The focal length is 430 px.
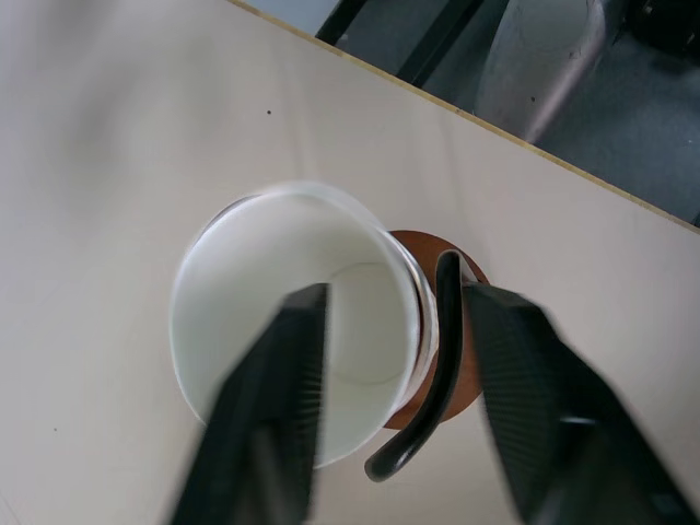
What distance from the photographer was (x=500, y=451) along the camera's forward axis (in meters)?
0.085

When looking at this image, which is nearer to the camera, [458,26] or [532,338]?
[532,338]

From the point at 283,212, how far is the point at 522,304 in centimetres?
8.0

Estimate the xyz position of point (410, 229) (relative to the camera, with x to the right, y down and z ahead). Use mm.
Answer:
(34, -20, 243)

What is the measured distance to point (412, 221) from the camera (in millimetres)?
243

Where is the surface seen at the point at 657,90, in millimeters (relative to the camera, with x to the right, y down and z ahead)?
(631, -357, 871)

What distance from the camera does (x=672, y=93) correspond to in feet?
2.836

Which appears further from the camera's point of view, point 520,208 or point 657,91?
point 657,91

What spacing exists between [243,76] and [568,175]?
0.216m

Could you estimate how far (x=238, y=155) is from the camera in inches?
11.22

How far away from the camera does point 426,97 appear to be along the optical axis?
0.822 feet

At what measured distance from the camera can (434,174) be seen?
24.3 centimetres

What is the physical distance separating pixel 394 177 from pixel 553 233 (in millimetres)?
91

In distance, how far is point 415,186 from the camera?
246 mm

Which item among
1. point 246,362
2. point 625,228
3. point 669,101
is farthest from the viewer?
point 669,101

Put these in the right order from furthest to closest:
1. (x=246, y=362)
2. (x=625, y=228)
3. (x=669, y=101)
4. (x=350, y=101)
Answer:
1. (x=669, y=101)
2. (x=350, y=101)
3. (x=625, y=228)
4. (x=246, y=362)

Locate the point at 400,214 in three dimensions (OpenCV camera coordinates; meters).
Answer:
(0.029, -0.028, 0.246)

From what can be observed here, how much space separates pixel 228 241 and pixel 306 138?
0.504 ft

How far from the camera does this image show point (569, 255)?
0.216 m

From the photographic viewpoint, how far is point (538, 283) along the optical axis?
8.61 inches

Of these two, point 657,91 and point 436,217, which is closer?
point 436,217

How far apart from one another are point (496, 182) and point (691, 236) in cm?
9.4

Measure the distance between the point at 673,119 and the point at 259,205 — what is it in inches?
40.69
